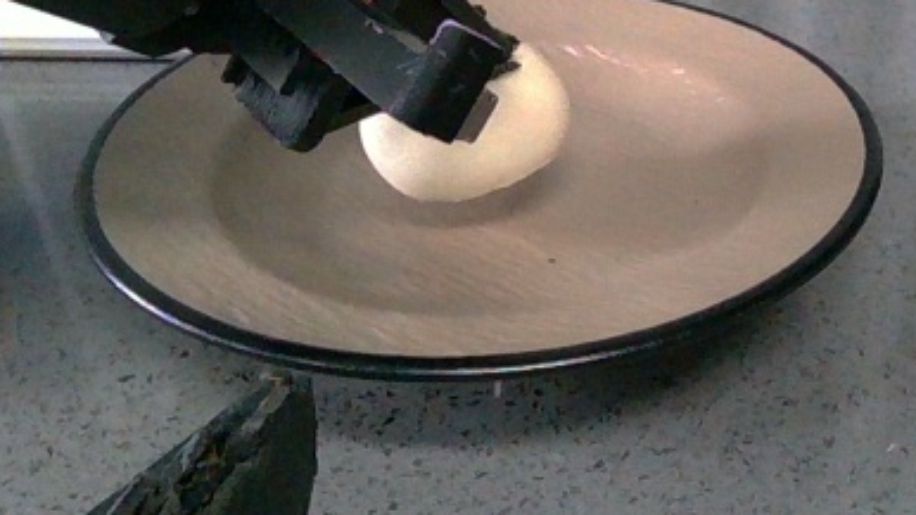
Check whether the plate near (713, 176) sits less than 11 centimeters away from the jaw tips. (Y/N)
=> N
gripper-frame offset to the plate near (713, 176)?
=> right: 2.7 centimeters / down: 7.8 centimeters / forward: 18.7 centimeters
